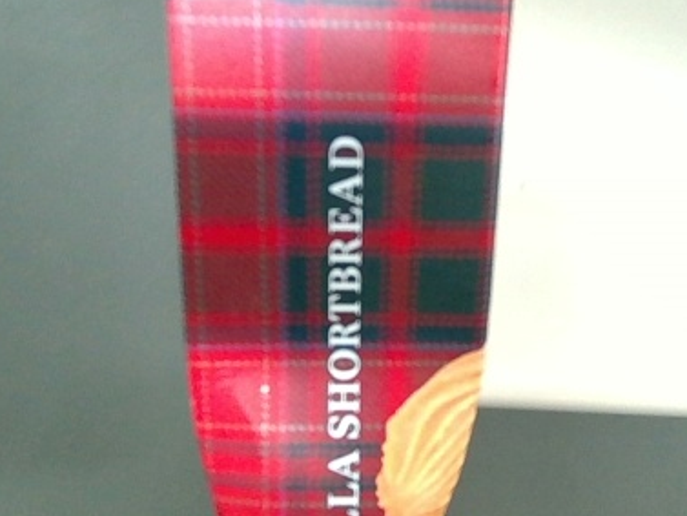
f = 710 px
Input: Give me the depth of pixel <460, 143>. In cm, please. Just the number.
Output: 8.8
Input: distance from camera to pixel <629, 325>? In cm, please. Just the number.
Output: 44.6
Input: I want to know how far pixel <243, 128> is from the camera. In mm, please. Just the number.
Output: 86
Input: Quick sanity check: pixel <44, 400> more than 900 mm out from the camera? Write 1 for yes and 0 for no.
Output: 0
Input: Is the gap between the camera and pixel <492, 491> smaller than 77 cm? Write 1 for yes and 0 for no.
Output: 1
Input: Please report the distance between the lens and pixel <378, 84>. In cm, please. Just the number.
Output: 8.5
